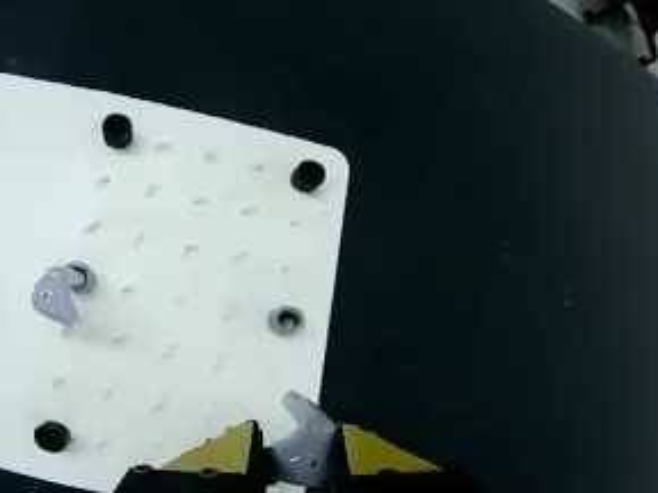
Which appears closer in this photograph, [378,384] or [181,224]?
[181,224]

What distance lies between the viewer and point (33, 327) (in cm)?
15.4

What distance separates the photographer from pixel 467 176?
0.807ft

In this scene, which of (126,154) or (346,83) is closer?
(126,154)

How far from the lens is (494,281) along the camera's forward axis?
238 millimetres

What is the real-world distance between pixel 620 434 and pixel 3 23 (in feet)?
1.387

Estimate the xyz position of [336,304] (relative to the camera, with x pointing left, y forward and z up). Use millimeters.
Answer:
(-4, 205, -25)

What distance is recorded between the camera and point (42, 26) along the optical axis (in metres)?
0.182

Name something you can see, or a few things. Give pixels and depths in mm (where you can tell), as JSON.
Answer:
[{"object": "board", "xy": [177, 183], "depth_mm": 184}, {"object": "small grey earbud", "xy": [300, 443]}]

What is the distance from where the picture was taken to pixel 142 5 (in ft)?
0.664

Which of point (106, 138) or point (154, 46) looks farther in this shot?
point (154, 46)

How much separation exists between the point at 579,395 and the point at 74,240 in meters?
0.272

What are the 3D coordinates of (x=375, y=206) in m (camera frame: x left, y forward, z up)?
(-0.022, 0.222, 0.018)

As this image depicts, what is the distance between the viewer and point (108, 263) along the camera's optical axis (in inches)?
6.64

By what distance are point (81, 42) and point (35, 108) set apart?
0.142ft

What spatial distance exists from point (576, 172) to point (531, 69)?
7.5 cm

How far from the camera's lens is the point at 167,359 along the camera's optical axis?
6.69 inches

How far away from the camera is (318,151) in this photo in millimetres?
209
